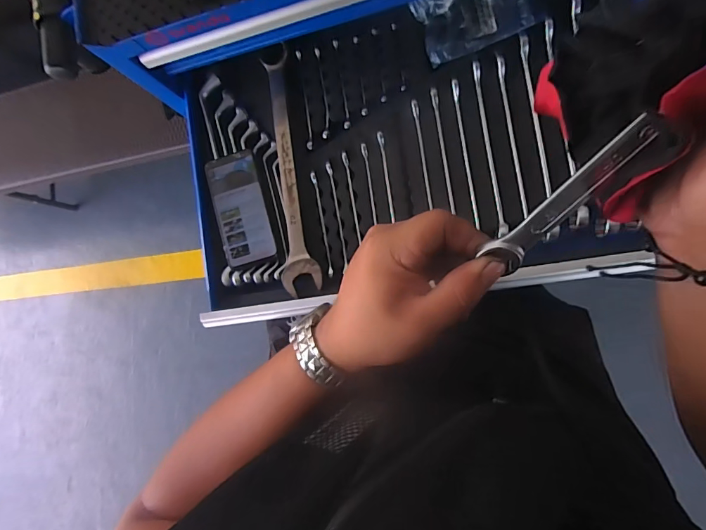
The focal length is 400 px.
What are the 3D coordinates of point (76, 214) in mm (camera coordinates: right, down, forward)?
(-1092, -202, 1507)

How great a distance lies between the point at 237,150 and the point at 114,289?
1257 millimetres

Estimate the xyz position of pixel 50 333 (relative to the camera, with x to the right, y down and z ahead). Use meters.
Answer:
(-1.294, 0.293, 1.619)

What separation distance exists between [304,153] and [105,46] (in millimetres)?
264

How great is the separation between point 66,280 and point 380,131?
1585mm

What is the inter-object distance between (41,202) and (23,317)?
0.564m

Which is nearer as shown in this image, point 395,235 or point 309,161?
point 395,235

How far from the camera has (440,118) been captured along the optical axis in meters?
0.529

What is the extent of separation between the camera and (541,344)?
0.486 m

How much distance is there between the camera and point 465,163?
525mm

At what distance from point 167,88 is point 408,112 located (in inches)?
13.30

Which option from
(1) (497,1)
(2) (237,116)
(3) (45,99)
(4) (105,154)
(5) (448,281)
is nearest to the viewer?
(5) (448,281)

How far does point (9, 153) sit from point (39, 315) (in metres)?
0.756

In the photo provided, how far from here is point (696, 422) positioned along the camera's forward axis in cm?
28.6

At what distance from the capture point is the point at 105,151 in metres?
1.350

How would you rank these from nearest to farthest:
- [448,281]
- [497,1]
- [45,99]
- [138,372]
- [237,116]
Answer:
[448,281], [497,1], [237,116], [45,99], [138,372]

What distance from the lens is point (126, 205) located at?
152.5cm

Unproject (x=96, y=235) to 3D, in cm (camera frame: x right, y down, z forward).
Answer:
(-103.9, -12.2, 155.4)

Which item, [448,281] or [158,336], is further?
[158,336]

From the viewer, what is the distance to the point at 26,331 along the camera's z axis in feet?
5.327

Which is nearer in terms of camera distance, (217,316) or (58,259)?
(217,316)

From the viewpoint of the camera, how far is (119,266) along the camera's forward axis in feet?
4.830

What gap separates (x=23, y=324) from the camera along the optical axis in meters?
1.622
